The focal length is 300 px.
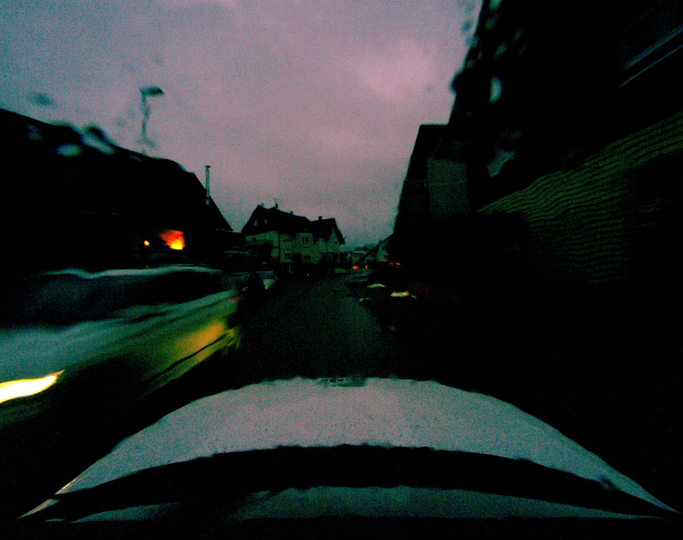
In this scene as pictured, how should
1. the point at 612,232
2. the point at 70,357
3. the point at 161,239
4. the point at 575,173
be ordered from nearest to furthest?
the point at 70,357 < the point at 612,232 < the point at 575,173 < the point at 161,239

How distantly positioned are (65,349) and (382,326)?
621 cm

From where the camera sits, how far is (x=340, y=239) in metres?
74.2

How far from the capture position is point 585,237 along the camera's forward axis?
6628mm

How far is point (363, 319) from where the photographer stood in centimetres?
875

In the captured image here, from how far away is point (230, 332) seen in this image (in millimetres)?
4798

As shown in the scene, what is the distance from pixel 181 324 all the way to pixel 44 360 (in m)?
1.28

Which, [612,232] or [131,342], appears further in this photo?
[612,232]

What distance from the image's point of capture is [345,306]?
11.8m

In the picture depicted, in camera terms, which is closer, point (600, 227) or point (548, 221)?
point (600, 227)

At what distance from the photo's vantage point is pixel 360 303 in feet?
42.4

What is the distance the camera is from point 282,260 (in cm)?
4718

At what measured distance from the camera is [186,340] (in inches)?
141

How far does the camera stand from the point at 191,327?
3.71 m

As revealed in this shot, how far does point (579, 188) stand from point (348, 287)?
15960mm

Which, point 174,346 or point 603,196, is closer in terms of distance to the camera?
point 174,346

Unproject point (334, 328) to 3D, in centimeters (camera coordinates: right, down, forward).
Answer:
(-20, 147, 762)

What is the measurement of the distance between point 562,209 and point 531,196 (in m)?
1.24

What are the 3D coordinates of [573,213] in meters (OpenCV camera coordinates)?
(5.40, -1.30, 6.90)

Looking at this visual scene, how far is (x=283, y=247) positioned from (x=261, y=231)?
466cm

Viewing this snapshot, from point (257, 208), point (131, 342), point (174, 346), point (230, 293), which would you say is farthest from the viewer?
point (257, 208)

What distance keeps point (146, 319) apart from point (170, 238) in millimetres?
19929

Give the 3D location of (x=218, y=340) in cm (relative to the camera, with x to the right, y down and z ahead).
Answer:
(-181, 102, 434)
